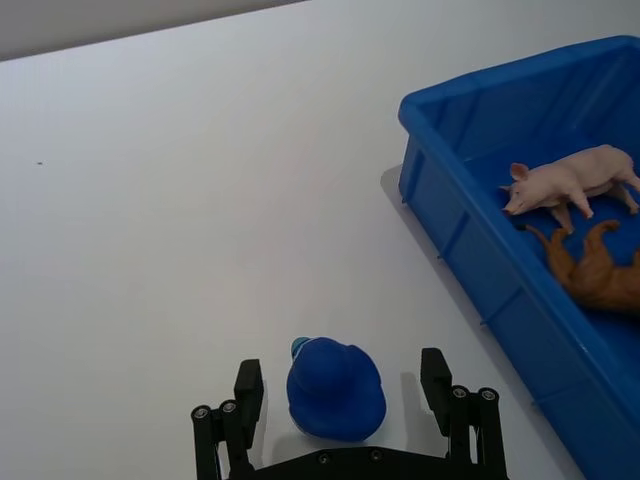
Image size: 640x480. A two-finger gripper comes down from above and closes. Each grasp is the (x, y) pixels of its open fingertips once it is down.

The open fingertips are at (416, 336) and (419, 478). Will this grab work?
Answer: No

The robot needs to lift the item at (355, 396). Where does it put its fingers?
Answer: [[254, 434], [405, 352]]

